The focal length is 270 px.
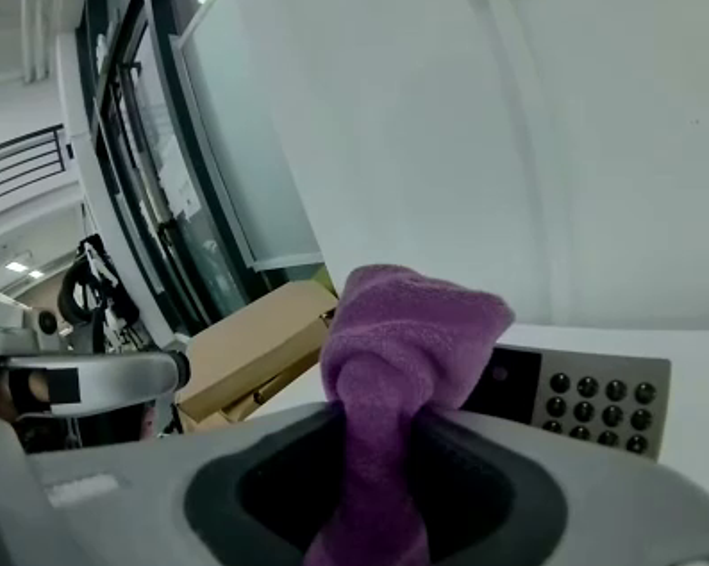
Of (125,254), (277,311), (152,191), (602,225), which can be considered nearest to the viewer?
(602,225)

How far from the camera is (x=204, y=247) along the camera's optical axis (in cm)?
157.1

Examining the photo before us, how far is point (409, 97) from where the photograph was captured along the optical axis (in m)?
0.29

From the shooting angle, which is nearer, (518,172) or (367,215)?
(518,172)

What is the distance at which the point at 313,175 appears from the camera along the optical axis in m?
0.42

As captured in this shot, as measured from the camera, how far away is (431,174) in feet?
1.07

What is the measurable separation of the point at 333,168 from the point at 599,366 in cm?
40.3

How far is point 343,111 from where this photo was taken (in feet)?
1.15

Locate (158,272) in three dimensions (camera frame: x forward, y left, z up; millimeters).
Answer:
(2312, 1893, 93)

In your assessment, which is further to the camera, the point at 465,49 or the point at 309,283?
the point at 309,283

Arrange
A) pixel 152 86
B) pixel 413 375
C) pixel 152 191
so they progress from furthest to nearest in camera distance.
1. pixel 152 191
2. pixel 152 86
3. pixel 413 375

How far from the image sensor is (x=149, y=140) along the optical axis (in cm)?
153.7

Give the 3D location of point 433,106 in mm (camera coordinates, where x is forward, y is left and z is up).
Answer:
(286, -94, 216)

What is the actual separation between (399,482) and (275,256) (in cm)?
120.9

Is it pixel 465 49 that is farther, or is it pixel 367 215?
pixel 367 215

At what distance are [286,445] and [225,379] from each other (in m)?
0.35

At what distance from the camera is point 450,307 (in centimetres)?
9.8

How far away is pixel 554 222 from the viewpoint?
0.27 metres

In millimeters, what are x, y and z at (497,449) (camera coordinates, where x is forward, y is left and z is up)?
(64, -40, -47)

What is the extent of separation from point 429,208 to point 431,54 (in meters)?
0.20

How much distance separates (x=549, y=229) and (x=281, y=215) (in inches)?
38.39

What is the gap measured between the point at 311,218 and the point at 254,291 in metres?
1.02

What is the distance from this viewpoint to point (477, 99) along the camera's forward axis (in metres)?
0.25
